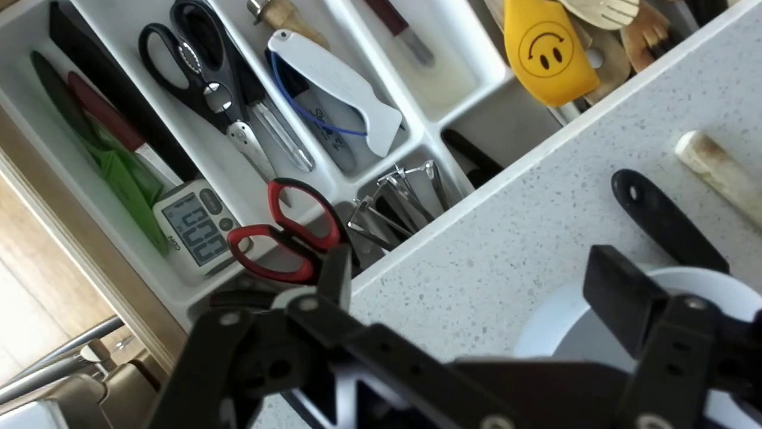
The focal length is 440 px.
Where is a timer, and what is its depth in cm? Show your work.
Pixel: (193, 227)
Endpoints: (174, 188), (226, 266)
Size in the image = √((226 − 174)² + (266 − 188)²) = 94 px
Actual size ≈ 8.7 cm
Distance from the camera = focal length × actual size / size in the image = 440 × 8.7 / 94 = 40.7 cm
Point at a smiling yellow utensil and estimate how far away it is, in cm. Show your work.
Pixel: (544, 53)
Endpoints: (510, 64), (575, 32)
Size in the image = √((575 − 510)² + (64 − 32)²) = 72 px
Actual size ≈ 6.3 cm
Distance from the camera = focal length × actual size / size in the image = 440 × 6.3 / 72 = 38.5 cm
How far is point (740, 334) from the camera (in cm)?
11.1
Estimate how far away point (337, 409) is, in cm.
10.0
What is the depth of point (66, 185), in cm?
37.0
